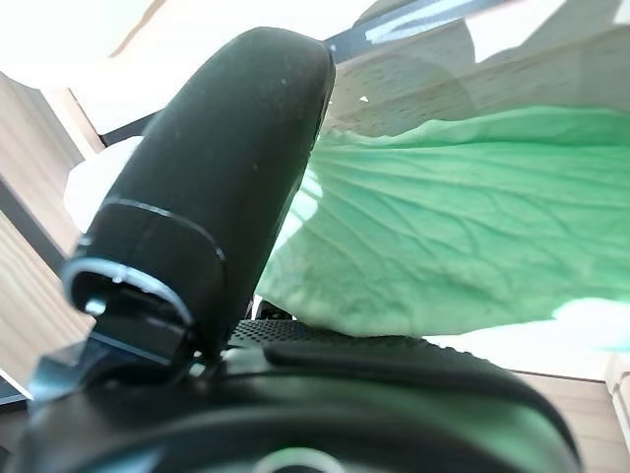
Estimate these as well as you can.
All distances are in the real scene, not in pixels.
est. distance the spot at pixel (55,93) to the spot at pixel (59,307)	16 centimeters.
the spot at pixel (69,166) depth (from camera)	22 centimeters.
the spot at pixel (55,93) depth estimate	21 centimeters.
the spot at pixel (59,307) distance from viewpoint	22 centimeters.
